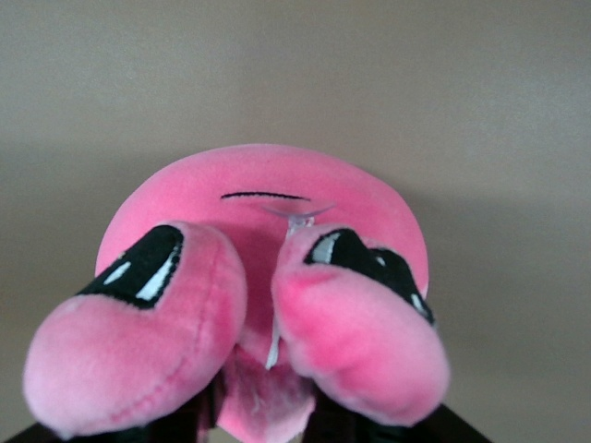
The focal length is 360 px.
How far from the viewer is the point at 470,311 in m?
0.28

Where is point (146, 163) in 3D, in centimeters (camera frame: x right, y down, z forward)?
(-10.9, -4.3, 25.7)

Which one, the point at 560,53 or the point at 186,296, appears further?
the point at 560,53

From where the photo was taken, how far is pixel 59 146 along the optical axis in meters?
0.26

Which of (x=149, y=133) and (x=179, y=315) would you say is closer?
(x=179, y=315)

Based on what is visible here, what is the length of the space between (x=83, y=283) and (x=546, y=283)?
0.36 meters

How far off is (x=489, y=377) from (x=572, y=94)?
22.4cm

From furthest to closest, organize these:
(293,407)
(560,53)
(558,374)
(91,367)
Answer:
1. (558,374)
2. (560,53)
3. (293,407)
4. (91,367)

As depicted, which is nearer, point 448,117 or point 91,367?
point 91,367

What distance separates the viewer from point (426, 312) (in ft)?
0.29

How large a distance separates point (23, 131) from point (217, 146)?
14.0cm

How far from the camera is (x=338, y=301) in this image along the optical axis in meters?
0.08

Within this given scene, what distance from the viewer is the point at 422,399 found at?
0.276ft

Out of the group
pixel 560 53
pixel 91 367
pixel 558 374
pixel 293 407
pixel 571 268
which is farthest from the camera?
pixel 558 374

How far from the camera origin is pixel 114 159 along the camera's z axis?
0.26 metres

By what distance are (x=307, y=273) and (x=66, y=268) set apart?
0.869ft

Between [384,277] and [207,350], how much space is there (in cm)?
4.7

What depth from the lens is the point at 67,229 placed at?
0.885 ft

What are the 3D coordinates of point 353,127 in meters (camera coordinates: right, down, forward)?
(0.039, -0.066, 0.249)

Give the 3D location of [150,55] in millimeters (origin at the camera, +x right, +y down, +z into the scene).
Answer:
(-100, -114, 241)

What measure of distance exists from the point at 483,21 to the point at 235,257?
0.24m

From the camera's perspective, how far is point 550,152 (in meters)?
0.25

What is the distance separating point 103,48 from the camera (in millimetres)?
240
